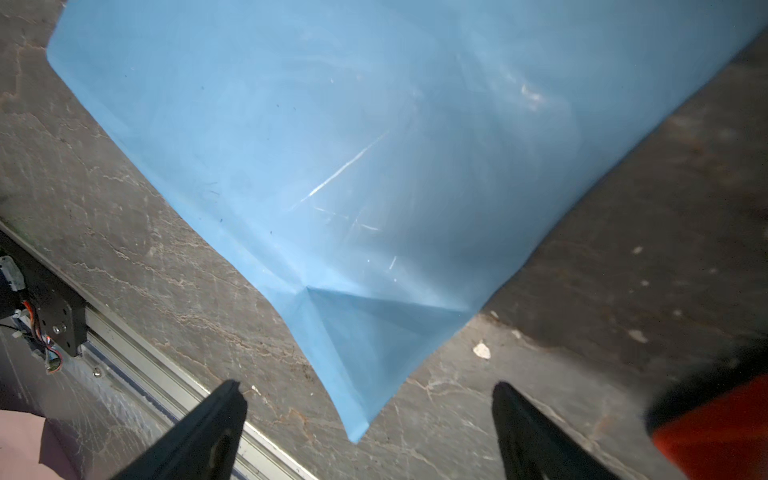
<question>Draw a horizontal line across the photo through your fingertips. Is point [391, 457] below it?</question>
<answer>yes</answer>
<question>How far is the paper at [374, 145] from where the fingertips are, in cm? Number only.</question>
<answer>9.2</answer>
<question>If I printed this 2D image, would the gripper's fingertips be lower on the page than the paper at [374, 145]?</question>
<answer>yes</answer>
